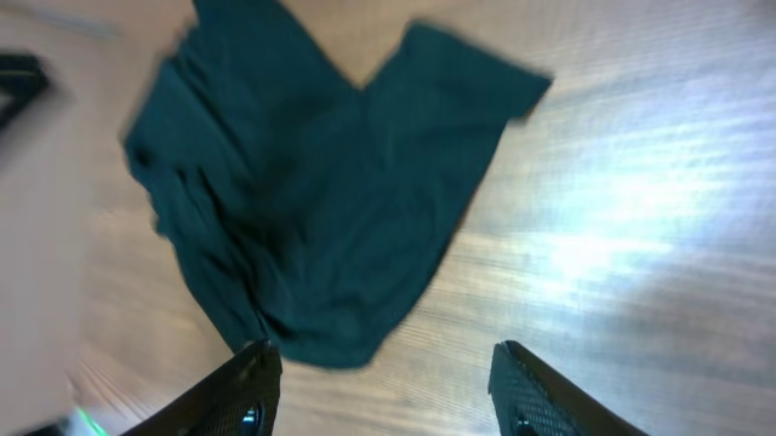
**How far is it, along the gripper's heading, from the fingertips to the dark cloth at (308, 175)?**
around 35.7 cm

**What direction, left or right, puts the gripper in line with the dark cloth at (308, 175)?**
left

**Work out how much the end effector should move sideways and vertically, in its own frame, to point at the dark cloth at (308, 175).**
left: 9.0 cm / down: 7.3 cm

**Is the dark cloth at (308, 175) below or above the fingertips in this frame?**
above

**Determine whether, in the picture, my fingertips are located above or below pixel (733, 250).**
below

